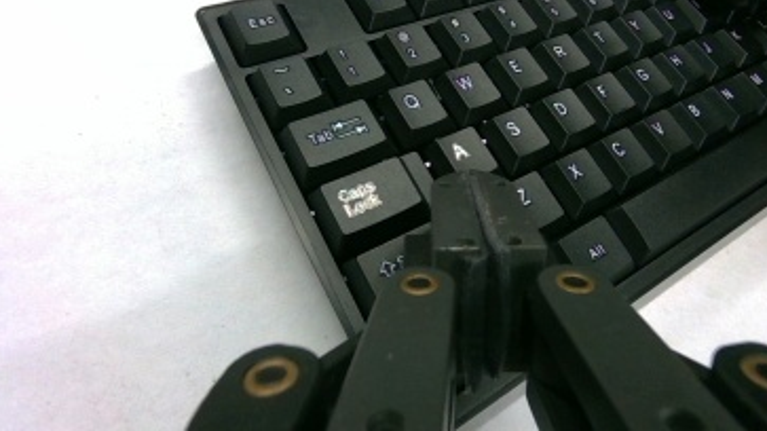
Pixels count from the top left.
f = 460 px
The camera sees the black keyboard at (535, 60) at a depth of 152 mm.
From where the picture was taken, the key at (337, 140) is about 117 mm away.
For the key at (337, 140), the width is 18 mm.
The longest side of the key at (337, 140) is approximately 25 mm.
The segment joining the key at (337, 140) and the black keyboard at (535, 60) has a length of 75 mm.
